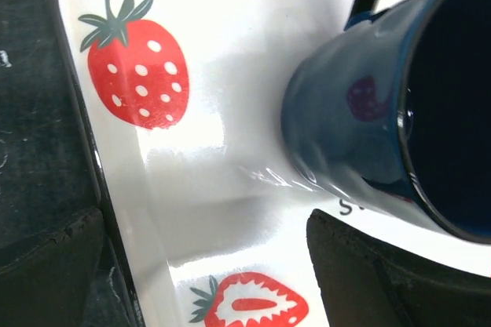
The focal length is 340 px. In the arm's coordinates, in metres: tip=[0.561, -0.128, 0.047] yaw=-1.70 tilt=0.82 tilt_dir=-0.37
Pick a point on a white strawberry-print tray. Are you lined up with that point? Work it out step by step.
White strawberry-print tray: at (182, 77)
Going straight down, the gripper lands at: (194, 206)
Gap right in the image ~ -0.006 m
Gap up in the image ~ 0.063 m
Image right, in the arm's axes = (cos(yaw), sin(yaw)) = (cos(-1.70), sin(-1.70)) = (-0.129, -0.992)
Image up, in the arm's axes = (-sin(yaw), cos(yaw)) = (0.992, -0.129)
Move = gap right * image right + gap up * image up = -0.006 * (-0.129, -0.992) + 0.063 * (0.992, -0.129) = (0.063, -0.002) m
Goal = tip + move = (0.561, -0.128) + (0.063, -0.002) = (0.624, -0.130) m
Distance to move = sqrt(0.063**2 + (-0.002)**2) = 0.063 m
Lined up (within 0.02 m)? 0.063 >= 0.02, so no
